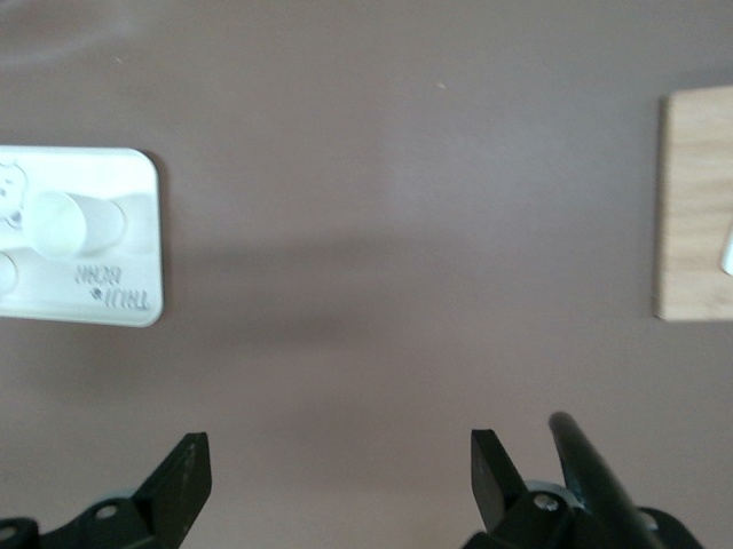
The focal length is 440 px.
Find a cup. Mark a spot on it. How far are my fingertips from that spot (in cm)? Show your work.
Where the fingertips would meet: at (339, 437), depth ≈ 16.4 cm
Cup: at (67, 225), depth ≈ 49.1 cm
Ahead = object depth − fingertip depth = 49.1 − 16.4 = 32.7 cm
Right of the fingertips ≈ -32.7 cm
Down from the fingertips ≈ -11.6 cm
Distance = √(ahead² + right² + down²) = √(32.7² + (-32.7)² + (-11.6)²) = 47.7 cm
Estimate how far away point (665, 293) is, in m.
0.477
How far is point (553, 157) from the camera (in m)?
0.481
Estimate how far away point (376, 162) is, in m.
0.505
